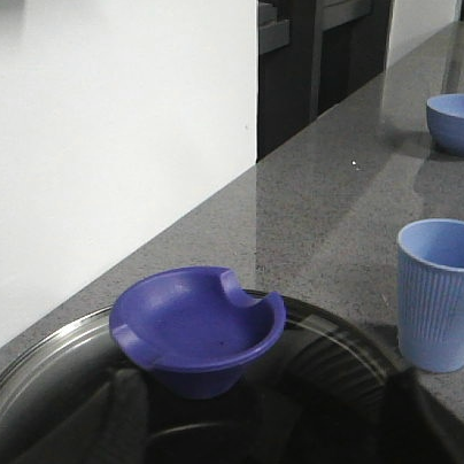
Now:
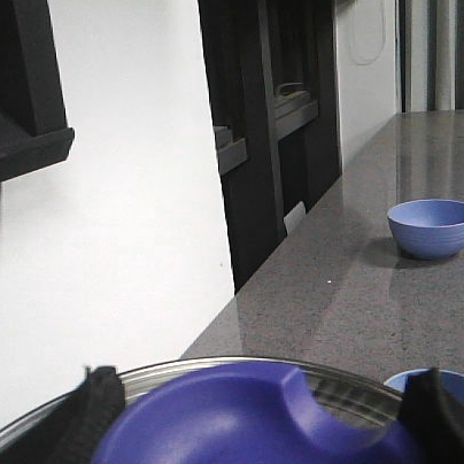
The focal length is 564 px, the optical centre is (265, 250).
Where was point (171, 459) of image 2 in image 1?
moved
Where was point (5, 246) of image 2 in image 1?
[26, 31]
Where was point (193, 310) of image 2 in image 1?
[212, 165]
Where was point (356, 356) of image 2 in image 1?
[369, 229]
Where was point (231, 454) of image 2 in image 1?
moved
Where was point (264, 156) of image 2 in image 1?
[307, 43]
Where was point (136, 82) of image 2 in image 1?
out of view
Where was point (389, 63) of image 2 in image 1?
out of view
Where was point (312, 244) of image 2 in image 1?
[343, 128]
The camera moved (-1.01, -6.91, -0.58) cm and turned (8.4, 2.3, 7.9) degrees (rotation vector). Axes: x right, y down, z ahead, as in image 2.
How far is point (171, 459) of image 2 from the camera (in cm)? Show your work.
In image 1: it moved, so can't triangulate
Estimated depth ≈ 10.5 cm
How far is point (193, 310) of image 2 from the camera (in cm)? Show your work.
In image 1: (212, 165)
Lens distortion: small
Without the rotation = (212, 165) rotated by (-8.4, -2.3, -7.9) degrees = (184, 257)
Parallax in y = 257 − 310 = -53 px
Pixels from centre = 257 − 250 = 7 px
Depth = (focal length × move down − pixels from centre × move ahead) ÷ parallax = (564 × (-6.91) − 7 × (-0.58)) ÷ (-53) = (-3897.24 − (-4.06)) ÷ (-53) = -3893.18 ÷ (-53) = 73.5 cm
